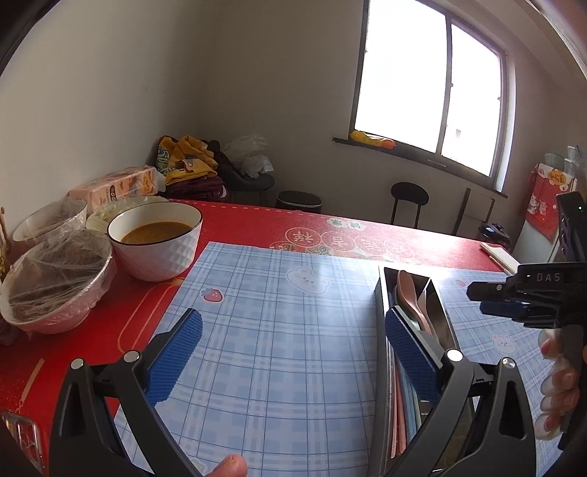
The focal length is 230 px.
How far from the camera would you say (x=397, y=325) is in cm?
9.3

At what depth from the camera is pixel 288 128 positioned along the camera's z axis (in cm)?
110.1

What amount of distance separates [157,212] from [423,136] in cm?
156.9

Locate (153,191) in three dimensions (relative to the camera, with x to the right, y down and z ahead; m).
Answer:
(-0.404, -0.154, 0.559)

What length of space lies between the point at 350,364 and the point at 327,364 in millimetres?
26

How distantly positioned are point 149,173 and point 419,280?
2.265 feet

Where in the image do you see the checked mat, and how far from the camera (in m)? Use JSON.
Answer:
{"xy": [278, 330], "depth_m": 0.240}

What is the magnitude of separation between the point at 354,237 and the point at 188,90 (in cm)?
103.6

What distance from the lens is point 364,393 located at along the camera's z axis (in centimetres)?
17.5

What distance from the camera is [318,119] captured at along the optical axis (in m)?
1.08

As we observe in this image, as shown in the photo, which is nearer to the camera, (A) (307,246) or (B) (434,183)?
(A) (307,246)

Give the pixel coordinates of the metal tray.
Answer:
[379, 293]

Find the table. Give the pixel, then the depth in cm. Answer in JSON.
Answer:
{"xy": [256, 219], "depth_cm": 49.9}

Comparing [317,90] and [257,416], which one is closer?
[257,416]

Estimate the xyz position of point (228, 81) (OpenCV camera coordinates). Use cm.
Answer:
(-35.0, -89.0, 96.9)

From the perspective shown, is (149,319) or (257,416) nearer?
(257,416)

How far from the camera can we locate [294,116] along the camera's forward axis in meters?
1.07

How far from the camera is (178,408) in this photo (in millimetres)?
137

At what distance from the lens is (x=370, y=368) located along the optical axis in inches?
7.93

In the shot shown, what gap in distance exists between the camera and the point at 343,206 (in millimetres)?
1288
